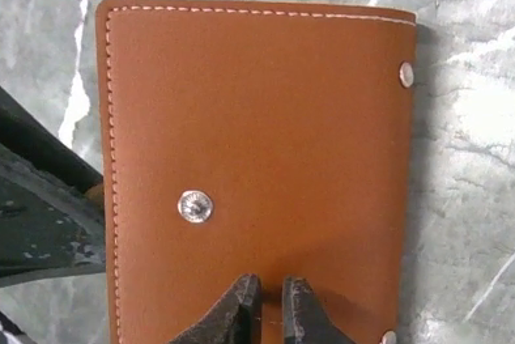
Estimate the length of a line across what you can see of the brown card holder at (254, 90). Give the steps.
Actual size ≈ 8.0 cm
Edges: (105, 191), (406, 201)
Size in pixels = √((406 − 105)² + (201 − 191)²) = 301 px
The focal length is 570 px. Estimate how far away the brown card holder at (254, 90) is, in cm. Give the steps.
Depth = focal length × actual size / size in pixels = 570 × 8.0 / 301 = 15.1 cm
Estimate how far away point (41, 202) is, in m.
0.16
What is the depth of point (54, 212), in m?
0.16
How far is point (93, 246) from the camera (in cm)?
16.7
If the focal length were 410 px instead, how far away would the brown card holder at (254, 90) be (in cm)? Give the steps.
Depth = focal length × actual size / size in pixels = 410 × 8.0 / 301 = 10.9 cm
